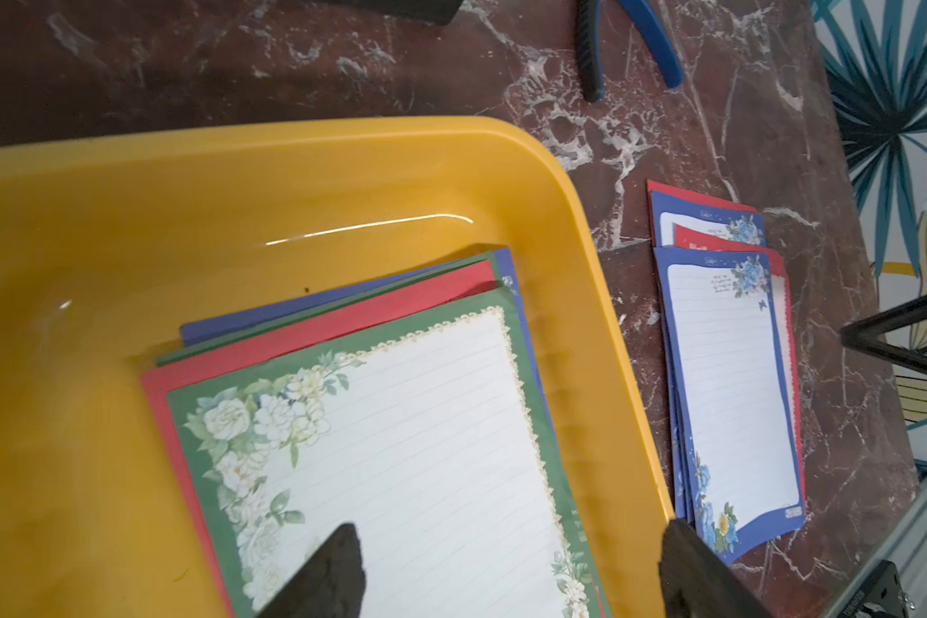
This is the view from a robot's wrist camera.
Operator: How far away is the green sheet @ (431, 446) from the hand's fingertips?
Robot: 5.5 inches.
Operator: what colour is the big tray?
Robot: yellow
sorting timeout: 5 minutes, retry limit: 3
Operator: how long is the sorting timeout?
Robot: 5 minutes
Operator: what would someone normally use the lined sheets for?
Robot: they're for writing letters or notes on.
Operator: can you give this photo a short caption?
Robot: sheets of floral stationery sit in a plastic tray, with more stacked beside it on a marbled surface.
